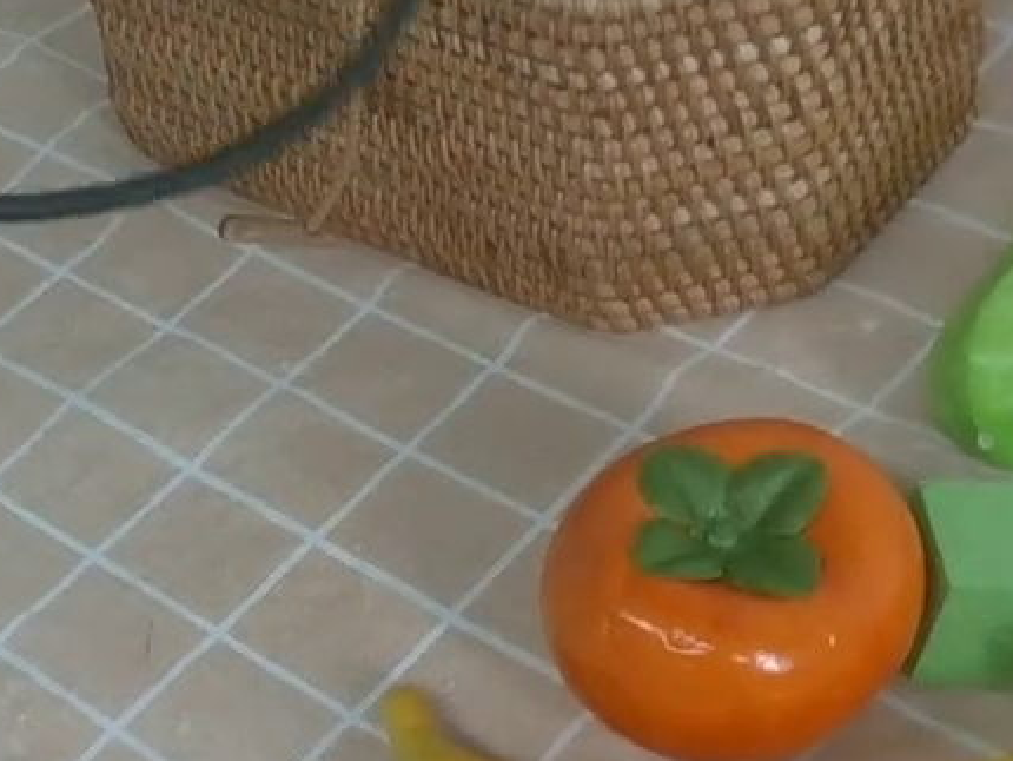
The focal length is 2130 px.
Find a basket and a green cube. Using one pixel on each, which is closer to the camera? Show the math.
Basket: pixel (672, 102), depth ≈ 54.9 cm
Green cube: pixel (1007, 561), depth ≈ 49.4 cm
Depths: 49.4 < 54.9
Answer: green cube
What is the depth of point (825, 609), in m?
0.481
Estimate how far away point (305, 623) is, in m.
0.570
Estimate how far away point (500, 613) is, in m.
0.559
